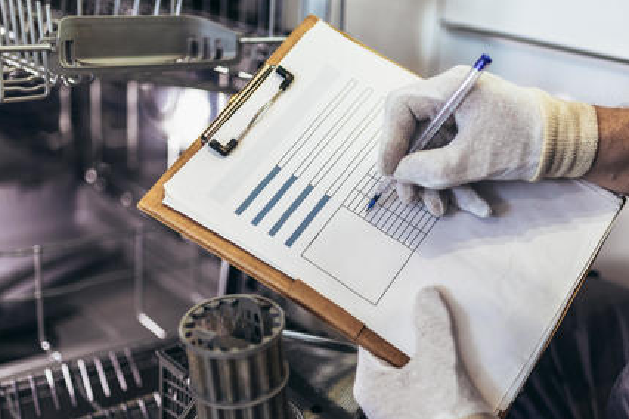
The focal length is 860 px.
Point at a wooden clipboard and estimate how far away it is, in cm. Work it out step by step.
Pixel: (254, 263)
Edge pixels: (192, 145), (393, 363)
Size in the image = sqrt((393 - 192)^2 + (363 - 145)^2) = 297 px
Real size: about 24.2 cm
Depth = focal length * real size / size in the image = 860 * 24.2 / 297 = 70.1 cm
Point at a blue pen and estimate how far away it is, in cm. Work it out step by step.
Pixel: (436, 121)
Edge pixels: (366, 210), (487, 56)
Size in the image = sqrt((487 - 366)^2 + (210 - 56)^2) = 196 px
Real size: about 17.0 cm
Depth = focal length * real size / size in the image = 860 * 17.0 / 196 = 74.6 cm
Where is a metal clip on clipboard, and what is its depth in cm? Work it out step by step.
Pixel: (239, 104)
Edge pixels: (210, 146), (284, 68)
Size in the image = sqrt((284 - 210)^2 + (146 - 68)^2) = 108 px
Real size: about 9.4 cm
Depth = focal length * real size / size in the image = 860 * 9.4 / 108 = 74.9 cm
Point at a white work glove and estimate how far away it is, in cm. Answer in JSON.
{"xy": [434, 412], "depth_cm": 67.0}
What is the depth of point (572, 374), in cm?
89.6
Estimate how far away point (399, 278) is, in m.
0.716
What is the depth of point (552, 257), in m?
0.737
